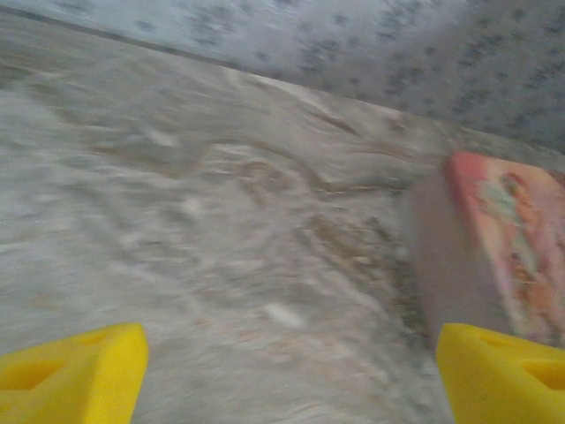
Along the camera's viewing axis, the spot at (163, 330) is 23.2cm out.
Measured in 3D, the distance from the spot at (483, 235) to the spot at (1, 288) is 33.4cm.
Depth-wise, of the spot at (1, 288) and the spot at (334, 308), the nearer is the spot at (1, 288).
